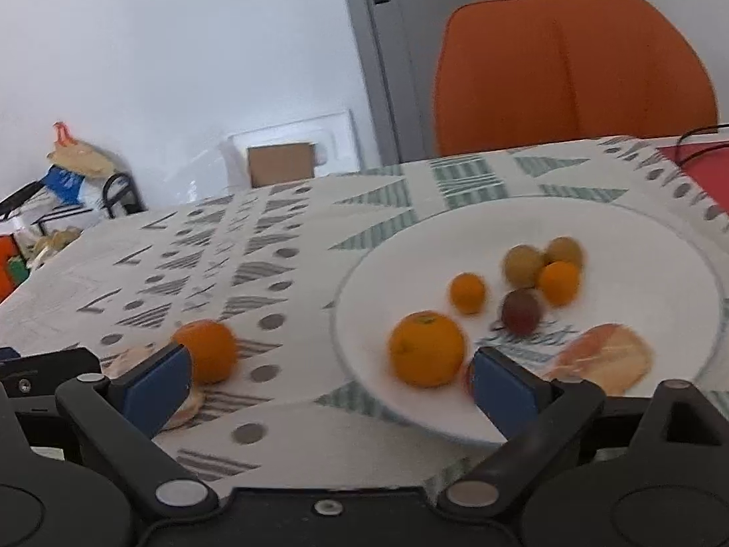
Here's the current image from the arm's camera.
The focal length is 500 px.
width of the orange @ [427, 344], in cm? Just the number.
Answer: 3.6
